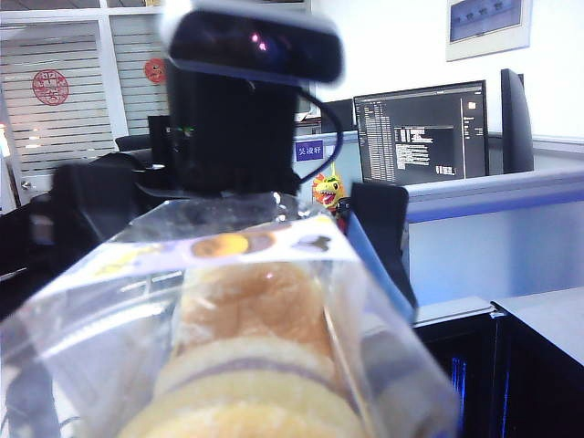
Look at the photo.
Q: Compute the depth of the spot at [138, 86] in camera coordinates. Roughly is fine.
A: 297 centimetres.
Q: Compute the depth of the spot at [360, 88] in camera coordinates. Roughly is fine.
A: 239 centimetres.
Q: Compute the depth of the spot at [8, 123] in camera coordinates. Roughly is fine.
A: 283 centimetres.
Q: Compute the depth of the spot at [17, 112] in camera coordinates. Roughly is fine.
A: 284 centimetres.
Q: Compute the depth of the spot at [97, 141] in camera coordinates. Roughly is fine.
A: 298 centimetres.
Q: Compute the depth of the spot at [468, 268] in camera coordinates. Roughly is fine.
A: 61 centimetres.
